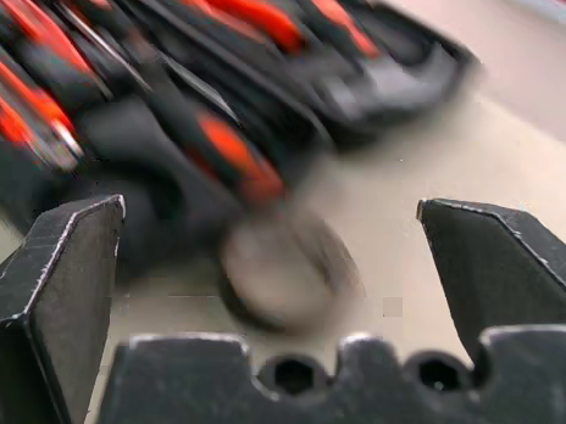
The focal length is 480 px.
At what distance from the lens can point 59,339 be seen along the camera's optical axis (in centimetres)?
6.5

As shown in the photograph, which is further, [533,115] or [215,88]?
[533,115]

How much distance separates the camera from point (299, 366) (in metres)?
0.05

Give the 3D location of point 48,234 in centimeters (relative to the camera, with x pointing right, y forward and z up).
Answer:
(-3.6, 7.1, -0.3)

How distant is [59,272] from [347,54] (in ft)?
0.90

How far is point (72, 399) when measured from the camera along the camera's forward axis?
67 mm

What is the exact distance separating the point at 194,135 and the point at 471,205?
16.2 cm

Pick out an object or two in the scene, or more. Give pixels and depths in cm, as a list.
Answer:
- tape roll (283, 261): 20.5 cm

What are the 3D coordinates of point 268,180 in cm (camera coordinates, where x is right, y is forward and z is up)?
(-0.6, 21.5, 1.4)

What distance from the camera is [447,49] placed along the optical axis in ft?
1.10

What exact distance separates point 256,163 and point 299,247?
0.04 metres

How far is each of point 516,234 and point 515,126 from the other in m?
0.29

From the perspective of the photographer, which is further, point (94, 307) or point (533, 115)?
point (533, 115)

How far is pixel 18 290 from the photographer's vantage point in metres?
0.06

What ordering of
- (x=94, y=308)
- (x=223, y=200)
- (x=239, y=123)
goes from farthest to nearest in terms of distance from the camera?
(x=239, y=123), (x=223, y=200), (x=94, y=308)

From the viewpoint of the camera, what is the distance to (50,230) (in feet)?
0.24

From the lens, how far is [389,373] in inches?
1.98

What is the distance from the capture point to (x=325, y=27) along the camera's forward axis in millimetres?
327
